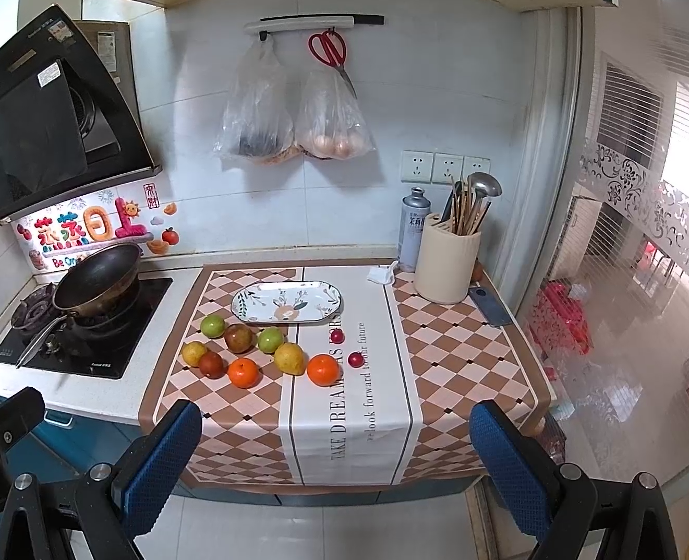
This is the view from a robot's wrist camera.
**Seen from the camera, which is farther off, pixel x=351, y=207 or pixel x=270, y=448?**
pixel x=351, y=207

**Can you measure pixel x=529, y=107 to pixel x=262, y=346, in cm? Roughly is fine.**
93 cm

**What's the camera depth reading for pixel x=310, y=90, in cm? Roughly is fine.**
68 cm

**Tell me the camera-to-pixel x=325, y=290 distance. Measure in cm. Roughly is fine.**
86 cm

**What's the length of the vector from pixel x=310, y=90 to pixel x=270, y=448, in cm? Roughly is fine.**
81 cm

